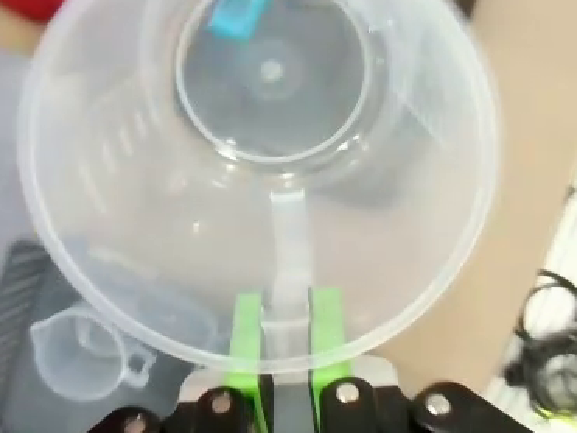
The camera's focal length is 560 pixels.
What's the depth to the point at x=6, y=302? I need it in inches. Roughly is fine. The depth is 22 in.
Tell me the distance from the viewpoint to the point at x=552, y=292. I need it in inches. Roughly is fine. 32 in from the camera.
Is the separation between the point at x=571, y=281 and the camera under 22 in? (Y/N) N
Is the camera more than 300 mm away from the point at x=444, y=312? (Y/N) Y
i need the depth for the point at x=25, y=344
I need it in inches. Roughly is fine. Approximately 25 in.
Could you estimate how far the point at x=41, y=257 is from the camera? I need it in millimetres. The camera is 591 mm from the point at x=41, y=257.
